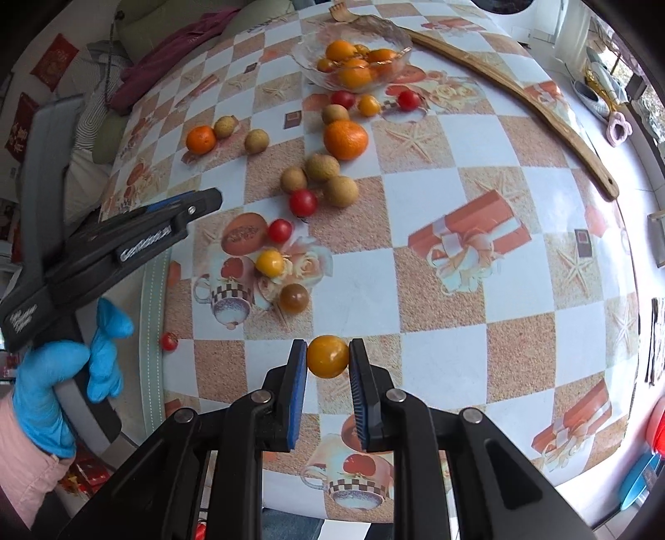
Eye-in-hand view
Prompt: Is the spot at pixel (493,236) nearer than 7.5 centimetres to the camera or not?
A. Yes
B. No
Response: B

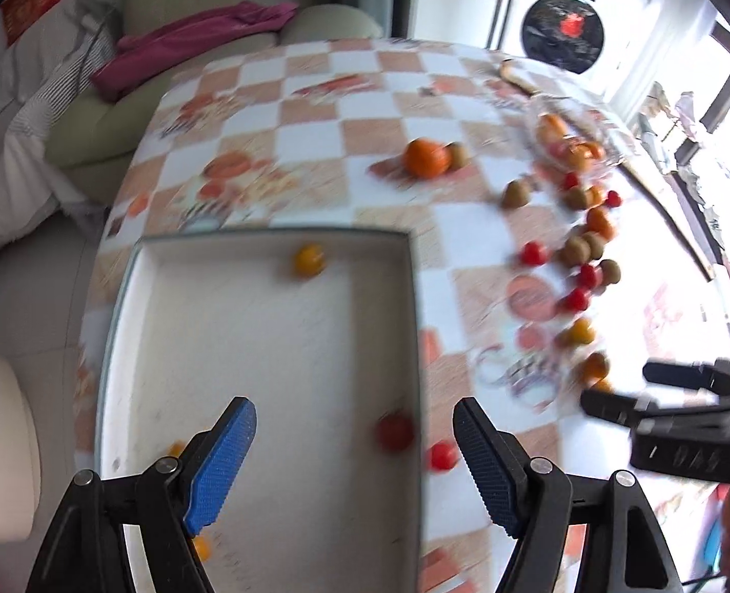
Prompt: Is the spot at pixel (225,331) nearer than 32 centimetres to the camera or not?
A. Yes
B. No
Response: A

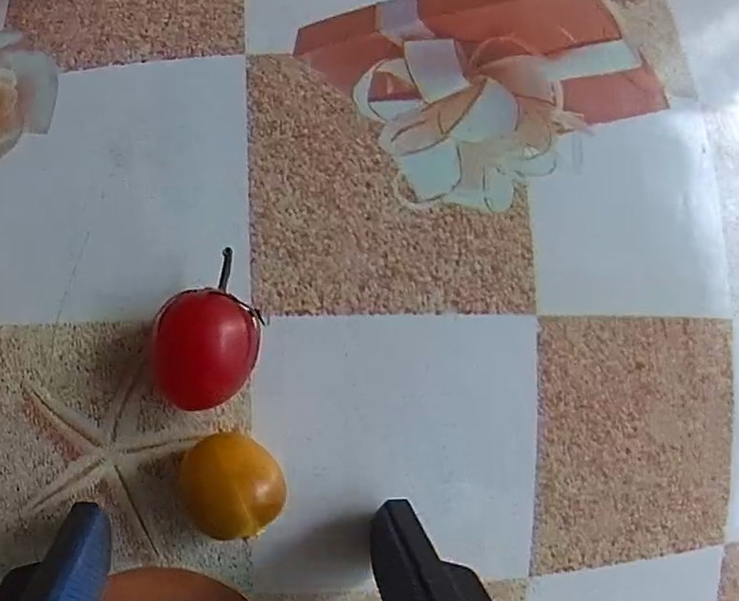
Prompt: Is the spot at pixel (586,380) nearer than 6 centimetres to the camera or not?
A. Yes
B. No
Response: B

